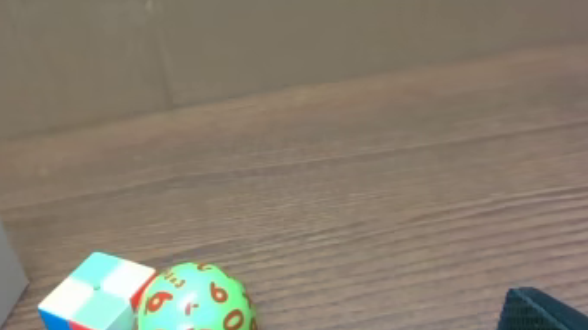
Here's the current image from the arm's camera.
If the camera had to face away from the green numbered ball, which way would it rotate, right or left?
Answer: Right
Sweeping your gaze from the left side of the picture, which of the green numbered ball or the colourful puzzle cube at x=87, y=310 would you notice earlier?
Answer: The colourful puzzle cube
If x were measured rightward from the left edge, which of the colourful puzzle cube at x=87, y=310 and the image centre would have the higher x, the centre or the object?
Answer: The centre
